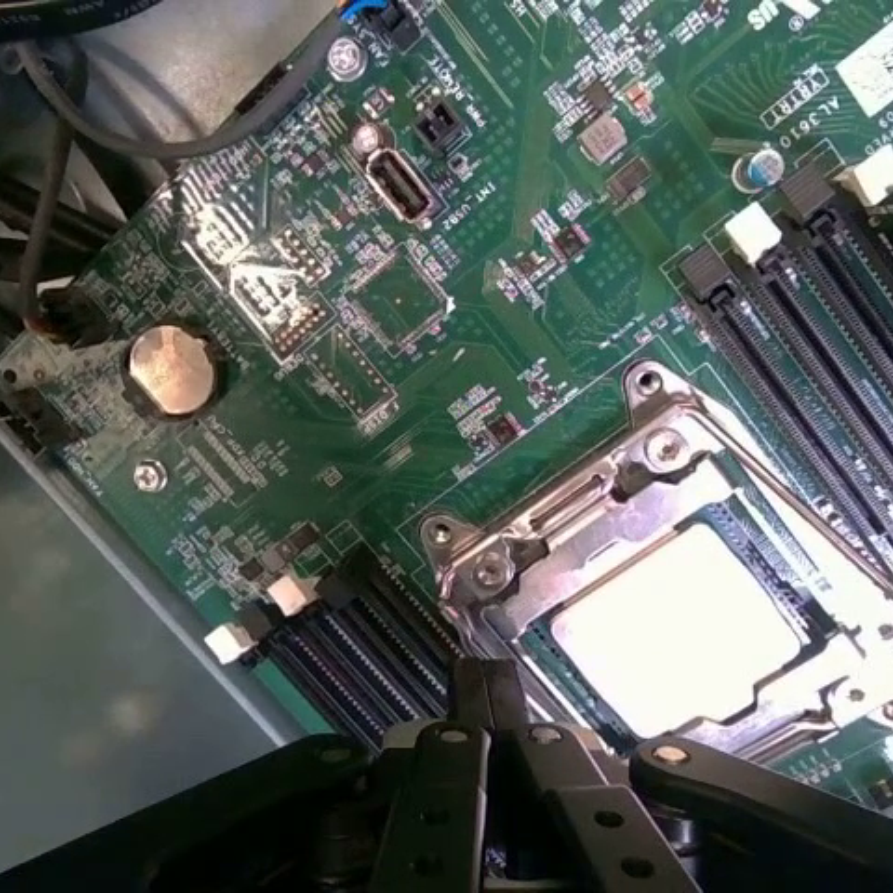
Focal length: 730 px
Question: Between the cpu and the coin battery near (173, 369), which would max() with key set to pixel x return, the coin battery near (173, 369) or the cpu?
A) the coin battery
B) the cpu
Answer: B

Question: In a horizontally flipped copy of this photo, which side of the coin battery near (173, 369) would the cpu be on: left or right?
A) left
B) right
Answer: A

